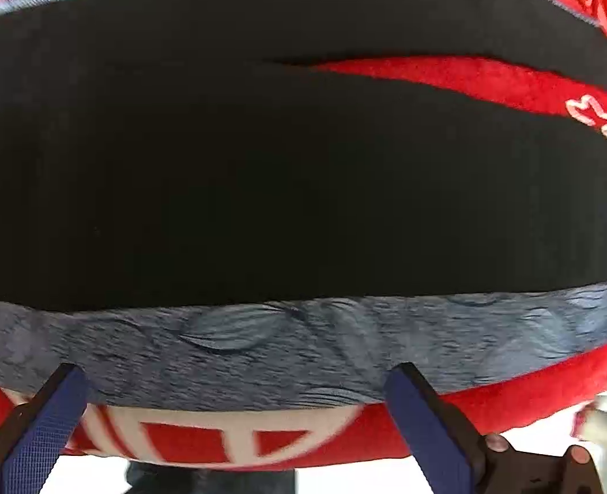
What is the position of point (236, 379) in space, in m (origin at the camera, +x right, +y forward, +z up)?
(-0.032, 0.168, -0.066)

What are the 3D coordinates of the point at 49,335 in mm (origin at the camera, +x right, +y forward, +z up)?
(-139, 156, -49)

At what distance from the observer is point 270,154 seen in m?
0.18

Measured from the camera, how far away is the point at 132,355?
0.16 meters

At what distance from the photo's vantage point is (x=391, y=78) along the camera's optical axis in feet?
0.63

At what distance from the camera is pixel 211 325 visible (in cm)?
16.3

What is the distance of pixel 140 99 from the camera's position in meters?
0.18

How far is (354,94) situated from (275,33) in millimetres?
65

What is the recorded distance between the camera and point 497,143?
19.0 centimetres

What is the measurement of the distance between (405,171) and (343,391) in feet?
0.39

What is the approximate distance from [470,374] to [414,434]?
0.353ft

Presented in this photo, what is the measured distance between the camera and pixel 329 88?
0.19m

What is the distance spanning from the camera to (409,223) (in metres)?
0.18

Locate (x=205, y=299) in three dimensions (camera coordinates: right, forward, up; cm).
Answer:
(-4.6, 16.4, -2.5)

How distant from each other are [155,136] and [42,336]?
0.13 m

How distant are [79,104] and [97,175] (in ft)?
0.20

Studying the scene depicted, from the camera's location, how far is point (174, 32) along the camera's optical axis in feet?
0.64

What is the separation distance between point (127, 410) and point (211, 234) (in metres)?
0.11
